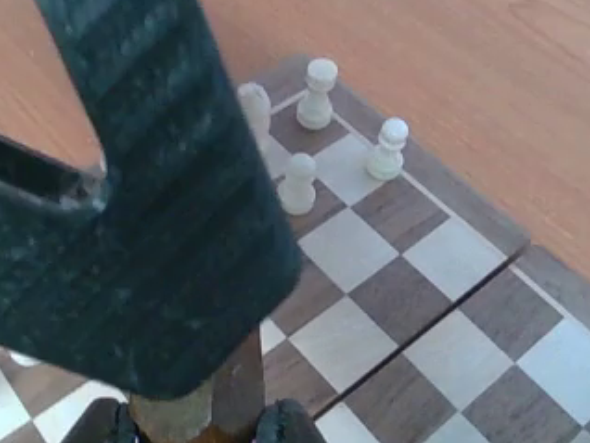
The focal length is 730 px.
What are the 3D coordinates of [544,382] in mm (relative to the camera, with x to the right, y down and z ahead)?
(89, 58, 281)

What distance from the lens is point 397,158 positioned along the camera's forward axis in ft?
1.043

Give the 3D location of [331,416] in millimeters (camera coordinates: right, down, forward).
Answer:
(12, 68, 261)

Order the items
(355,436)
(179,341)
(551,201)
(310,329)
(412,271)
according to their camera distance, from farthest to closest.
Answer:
(551,201), (412,271), (310,329), (355,436), (179,341)

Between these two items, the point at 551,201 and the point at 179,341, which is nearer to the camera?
the point at 179,341

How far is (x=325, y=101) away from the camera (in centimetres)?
32.9

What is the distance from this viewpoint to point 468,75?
40.7 centimetres

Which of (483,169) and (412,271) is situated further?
(483,169)

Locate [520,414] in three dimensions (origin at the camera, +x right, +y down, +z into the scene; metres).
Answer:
(0.078, 0.067, 0.272)

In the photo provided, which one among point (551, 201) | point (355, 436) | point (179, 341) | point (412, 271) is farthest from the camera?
point (551, 201)

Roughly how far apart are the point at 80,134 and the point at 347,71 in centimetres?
14.8

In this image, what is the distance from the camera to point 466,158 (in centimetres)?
37.3

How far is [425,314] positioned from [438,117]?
13.3cm

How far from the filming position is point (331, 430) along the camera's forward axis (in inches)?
10.16

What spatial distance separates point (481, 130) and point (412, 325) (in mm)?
140

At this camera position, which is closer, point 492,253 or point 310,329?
point 310,329

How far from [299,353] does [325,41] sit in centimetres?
20.3

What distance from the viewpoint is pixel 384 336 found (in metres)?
0.282

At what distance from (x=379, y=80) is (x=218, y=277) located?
1.174 feet

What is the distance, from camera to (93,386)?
0.254 metres

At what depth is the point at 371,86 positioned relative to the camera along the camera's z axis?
394 mm

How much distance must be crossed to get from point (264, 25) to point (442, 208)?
161 millimetres

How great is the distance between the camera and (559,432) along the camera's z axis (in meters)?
0.270
